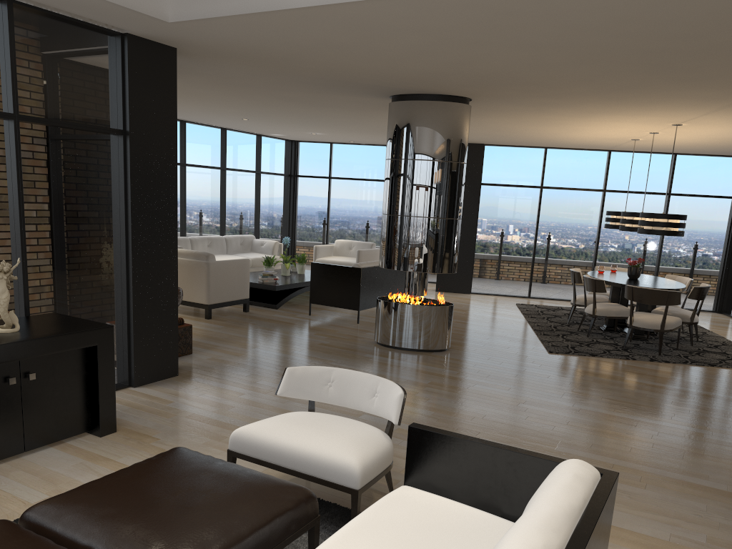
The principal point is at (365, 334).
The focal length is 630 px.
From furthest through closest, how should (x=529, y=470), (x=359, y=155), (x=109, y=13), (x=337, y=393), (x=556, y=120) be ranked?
(x=359, y=155)
(x=556, y=120)
(x=109, y=13)
(x=337, y=393)
(x=529, y=470)

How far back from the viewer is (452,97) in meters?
6.53

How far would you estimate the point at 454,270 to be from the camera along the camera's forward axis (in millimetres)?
7000

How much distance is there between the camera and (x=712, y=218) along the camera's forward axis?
36.6ft

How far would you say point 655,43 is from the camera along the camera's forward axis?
410cm

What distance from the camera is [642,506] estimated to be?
3643 millimetres

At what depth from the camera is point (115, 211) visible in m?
4.93

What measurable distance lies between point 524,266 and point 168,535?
10462 millimetres

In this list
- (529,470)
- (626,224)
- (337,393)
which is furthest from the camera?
(626,224)

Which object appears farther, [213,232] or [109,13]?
[213,232]

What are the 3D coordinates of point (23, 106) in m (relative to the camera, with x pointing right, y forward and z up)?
(-2.27, 4.18, 1.52)

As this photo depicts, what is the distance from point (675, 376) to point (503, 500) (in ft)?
16.6

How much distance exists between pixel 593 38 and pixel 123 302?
3.94 m

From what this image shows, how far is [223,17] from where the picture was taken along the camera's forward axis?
13.4ft

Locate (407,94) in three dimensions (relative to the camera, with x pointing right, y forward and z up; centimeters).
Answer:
(44, 659, 251)

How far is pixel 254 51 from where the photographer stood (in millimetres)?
5012

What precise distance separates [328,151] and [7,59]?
30.7 ft

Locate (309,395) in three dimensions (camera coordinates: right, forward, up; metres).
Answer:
(-0.33, 3.65, -0.35)

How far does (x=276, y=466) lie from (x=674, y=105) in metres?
5.60

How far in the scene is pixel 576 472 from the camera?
2.09 metres

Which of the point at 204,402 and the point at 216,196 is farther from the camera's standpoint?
the point at 216,196

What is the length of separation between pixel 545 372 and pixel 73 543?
520 cm

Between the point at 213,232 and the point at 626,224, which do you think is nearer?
the point at 626,224
